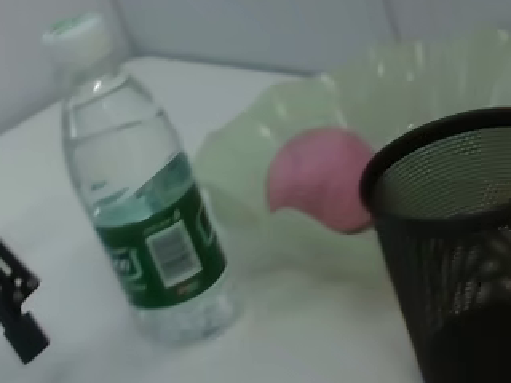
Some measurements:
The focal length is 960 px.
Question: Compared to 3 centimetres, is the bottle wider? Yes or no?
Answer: Yes.

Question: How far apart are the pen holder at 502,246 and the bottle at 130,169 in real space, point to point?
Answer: Around 19.3 centimetres.

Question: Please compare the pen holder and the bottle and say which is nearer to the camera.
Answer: The pen holder.

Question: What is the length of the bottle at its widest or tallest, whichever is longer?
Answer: Around 18.0 centimetres.

